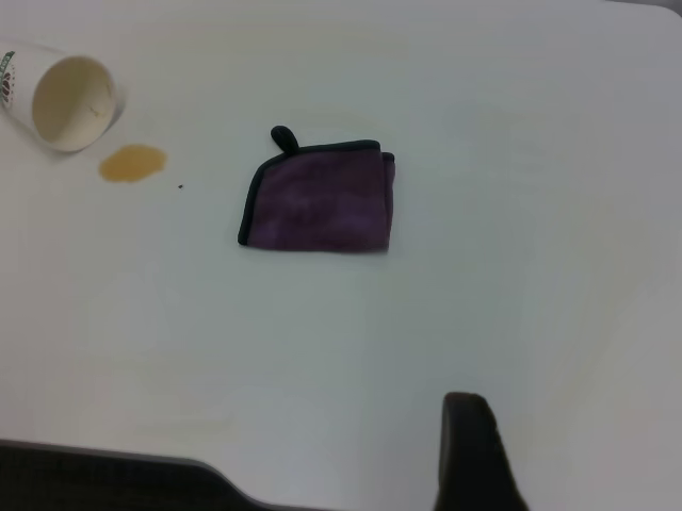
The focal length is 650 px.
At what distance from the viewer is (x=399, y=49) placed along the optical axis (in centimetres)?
70.1

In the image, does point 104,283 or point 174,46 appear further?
point 174,46

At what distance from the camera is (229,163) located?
61.2 centimetres

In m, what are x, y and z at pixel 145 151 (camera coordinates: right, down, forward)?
(-0.180, -0.104, 0.618)

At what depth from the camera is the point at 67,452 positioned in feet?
1.531

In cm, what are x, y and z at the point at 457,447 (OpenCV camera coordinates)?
(1.9, 2.9, 10.1)

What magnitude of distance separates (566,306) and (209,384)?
0.294 metres

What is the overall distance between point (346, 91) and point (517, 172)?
192mm

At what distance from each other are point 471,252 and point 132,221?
0.298m

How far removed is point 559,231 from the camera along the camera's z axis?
57.5 centimetres

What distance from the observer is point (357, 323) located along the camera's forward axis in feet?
1.720

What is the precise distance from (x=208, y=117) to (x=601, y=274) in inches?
15.49

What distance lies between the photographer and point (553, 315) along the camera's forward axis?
0.530 m

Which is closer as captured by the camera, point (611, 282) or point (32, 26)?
point (611, 282)

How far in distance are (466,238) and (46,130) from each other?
391mm

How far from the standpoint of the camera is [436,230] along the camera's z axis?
57.5 cm

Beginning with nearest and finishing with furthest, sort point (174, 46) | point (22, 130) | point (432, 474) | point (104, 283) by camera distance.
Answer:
point (432, 474) → point (104, 283) → point (22, 130) → point (174, 46)

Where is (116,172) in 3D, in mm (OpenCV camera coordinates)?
(-202, -82, 604)

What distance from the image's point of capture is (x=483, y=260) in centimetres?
55.8

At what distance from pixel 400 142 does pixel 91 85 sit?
0.972 feet

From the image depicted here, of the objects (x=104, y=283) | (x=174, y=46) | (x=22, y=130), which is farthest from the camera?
(x=174, y=46)

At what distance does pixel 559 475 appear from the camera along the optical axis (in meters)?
0.462
